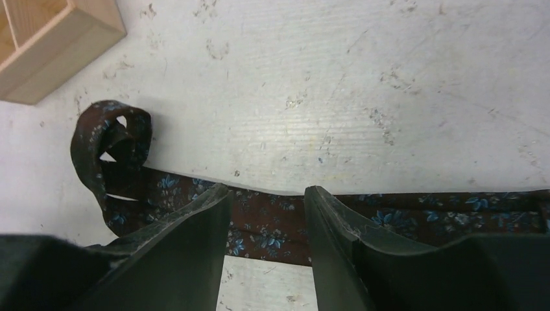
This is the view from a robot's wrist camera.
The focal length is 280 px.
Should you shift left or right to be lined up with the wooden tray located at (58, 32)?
With the gripper as reference, the wooden tray sits to the left.

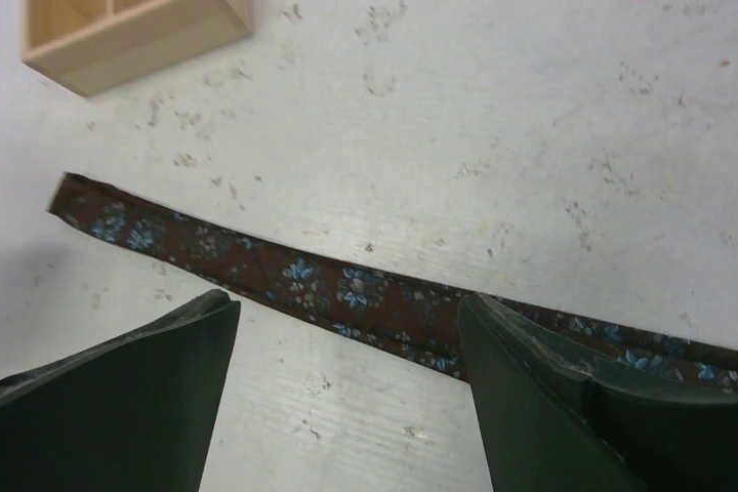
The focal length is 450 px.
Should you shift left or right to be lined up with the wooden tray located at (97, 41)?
With the gripper as reference, the wooden tray sits to the left.

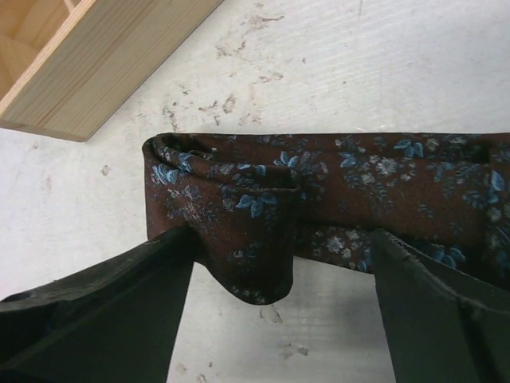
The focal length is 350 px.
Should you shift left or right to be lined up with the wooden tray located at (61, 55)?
With the gripper as reference, the wooden tray sits to the left.

